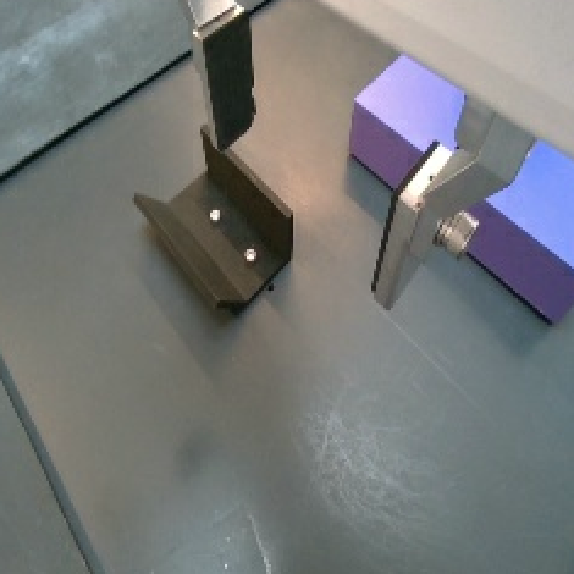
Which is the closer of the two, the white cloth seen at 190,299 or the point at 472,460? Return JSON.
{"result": null}
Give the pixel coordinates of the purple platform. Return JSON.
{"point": [406, 123]}
